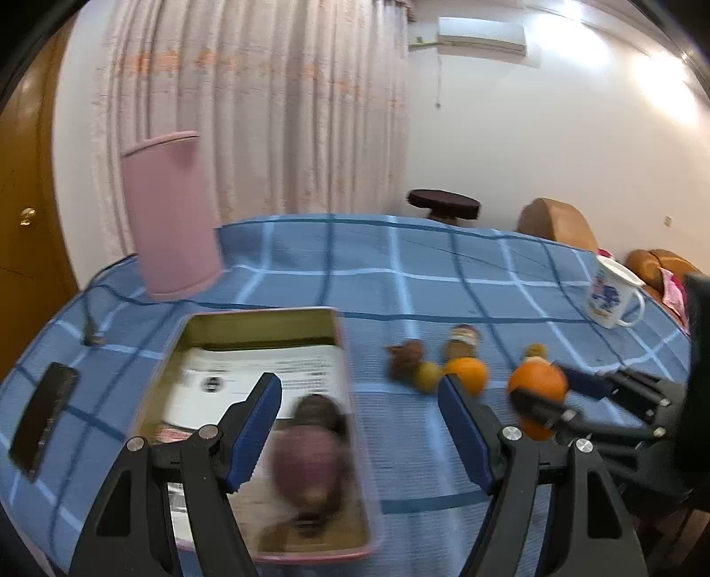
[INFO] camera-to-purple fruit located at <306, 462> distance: 12 centimetres
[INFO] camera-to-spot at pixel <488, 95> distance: 171 centimetres
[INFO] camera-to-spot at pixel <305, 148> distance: 123 centimetres
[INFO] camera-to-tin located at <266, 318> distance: 24 centimetres
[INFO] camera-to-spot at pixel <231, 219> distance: 106 centimetres
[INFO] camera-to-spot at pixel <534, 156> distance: 183 centimetres
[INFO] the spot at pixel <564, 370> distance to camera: 16 centimetres
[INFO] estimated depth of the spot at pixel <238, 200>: 110 centimetres
